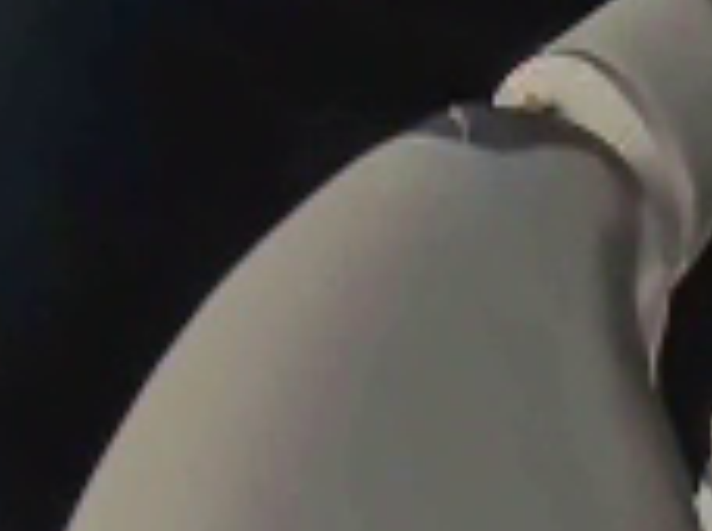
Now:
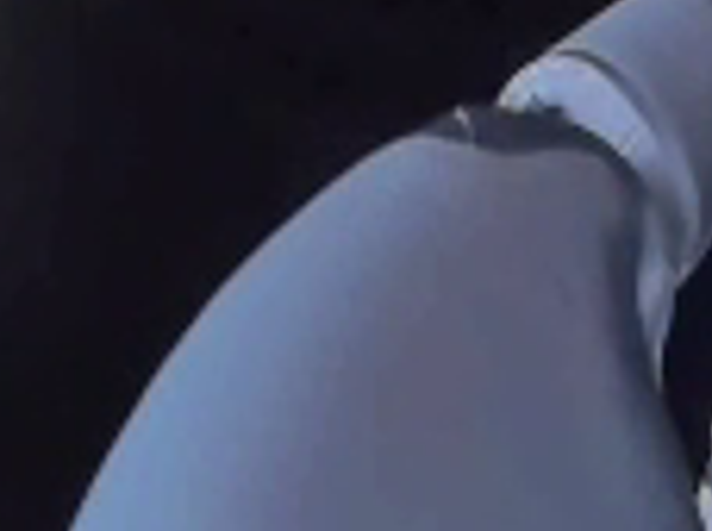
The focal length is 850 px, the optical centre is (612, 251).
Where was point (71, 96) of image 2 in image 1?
[85, 84]
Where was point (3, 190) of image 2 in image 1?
[17, 178]
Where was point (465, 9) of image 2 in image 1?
out of view
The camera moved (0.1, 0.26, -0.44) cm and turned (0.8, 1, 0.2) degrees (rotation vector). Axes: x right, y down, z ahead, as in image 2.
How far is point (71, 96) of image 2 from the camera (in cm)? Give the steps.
In image 1: (85, 84)
Lens distortion: too large to triangulate
Depth ≈ 85.2 cm
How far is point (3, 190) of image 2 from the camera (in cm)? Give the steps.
In image 1: (17, 178)
Lens distortion: too large to triangulate
Depth ≈ 80.3 cm
